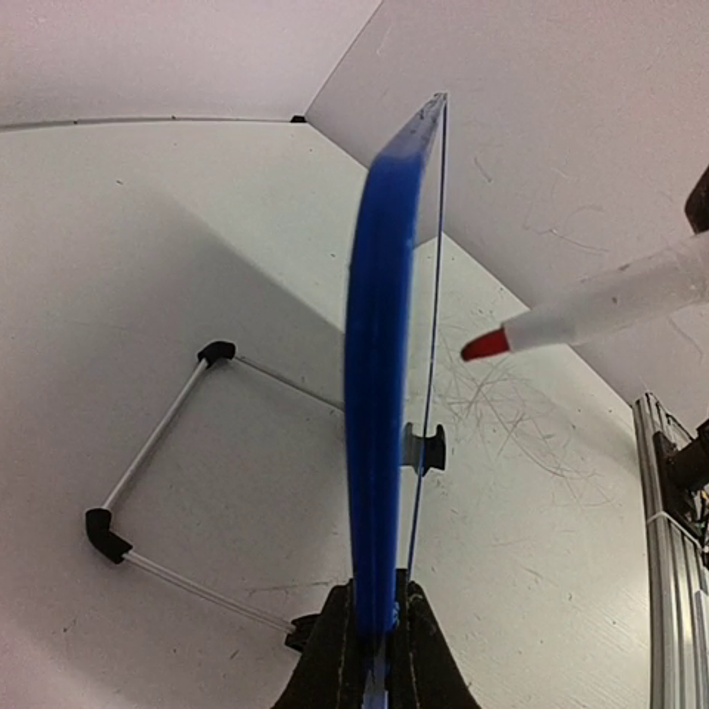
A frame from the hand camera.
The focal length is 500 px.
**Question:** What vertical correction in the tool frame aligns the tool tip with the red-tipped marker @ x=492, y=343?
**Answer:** Just 5.9 centimeters up.

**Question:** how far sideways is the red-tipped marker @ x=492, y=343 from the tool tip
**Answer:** 1.5 centimeters to the right or so.

